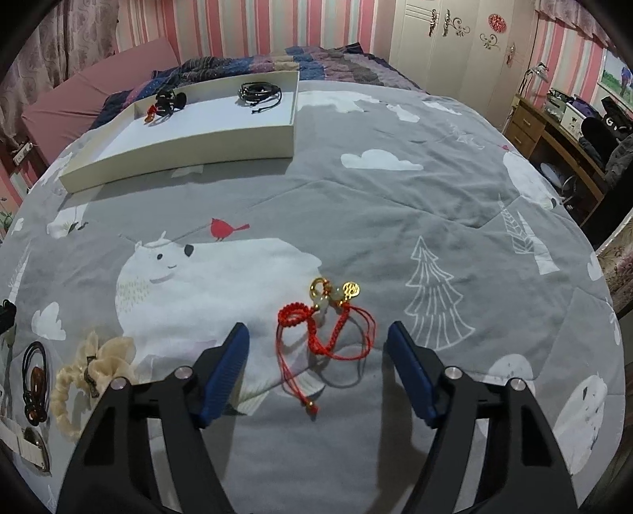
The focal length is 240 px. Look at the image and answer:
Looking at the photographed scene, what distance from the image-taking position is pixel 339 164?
0.687 ft

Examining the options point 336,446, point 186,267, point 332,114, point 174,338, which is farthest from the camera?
point 332,114

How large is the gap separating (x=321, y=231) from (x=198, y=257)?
8.5cm

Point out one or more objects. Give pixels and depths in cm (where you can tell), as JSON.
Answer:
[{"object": "cream ruffled scrunchie", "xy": [93, 372]}, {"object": "small black clip", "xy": [170, 101], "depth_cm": 28.2}, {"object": "shallow white rectangular tray", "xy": [190, 142], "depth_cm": 18.5}, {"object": "coiled black cord bracelet", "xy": [259, 93]}]

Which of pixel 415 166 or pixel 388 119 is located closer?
pixel 415 166

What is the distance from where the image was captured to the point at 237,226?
0.165 m

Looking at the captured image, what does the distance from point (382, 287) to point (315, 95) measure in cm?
32.6

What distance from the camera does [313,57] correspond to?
144.6cm

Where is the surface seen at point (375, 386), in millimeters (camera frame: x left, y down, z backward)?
(-30, 65, -111)

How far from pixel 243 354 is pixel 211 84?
431 millimetres

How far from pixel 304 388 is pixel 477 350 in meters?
0.106

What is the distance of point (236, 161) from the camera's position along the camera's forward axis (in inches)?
8.26

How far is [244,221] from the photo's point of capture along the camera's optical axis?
0.550 feet

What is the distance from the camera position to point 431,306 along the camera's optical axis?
13.6cm

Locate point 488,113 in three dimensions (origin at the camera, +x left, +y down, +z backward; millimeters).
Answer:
(-1871, -1594, -1791)

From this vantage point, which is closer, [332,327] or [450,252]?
[332,327]

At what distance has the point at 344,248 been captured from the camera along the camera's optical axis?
0.515 ft

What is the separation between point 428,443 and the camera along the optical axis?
9.0cm
